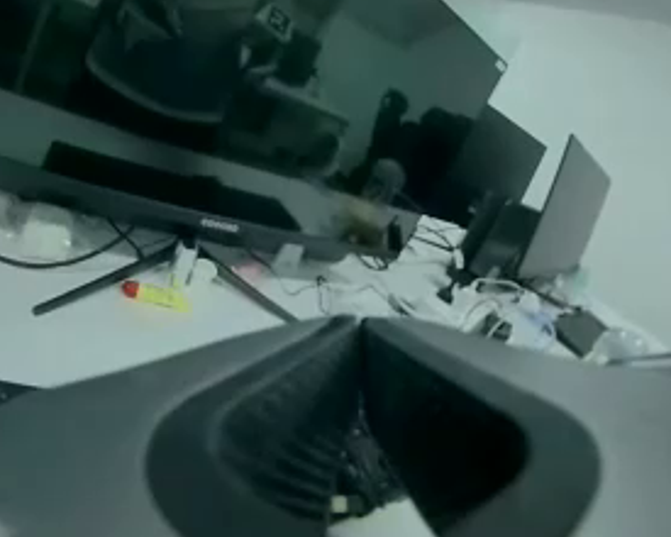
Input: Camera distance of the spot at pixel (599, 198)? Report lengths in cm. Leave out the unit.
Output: 109.0
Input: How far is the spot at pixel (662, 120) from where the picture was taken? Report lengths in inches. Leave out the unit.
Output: 68.3
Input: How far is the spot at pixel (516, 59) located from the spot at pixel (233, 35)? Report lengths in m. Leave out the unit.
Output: 3.145
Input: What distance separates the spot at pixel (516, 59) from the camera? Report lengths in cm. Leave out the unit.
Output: 252.3
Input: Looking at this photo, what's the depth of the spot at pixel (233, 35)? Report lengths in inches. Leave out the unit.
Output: 11.0
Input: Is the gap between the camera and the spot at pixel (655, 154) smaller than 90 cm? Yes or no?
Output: no
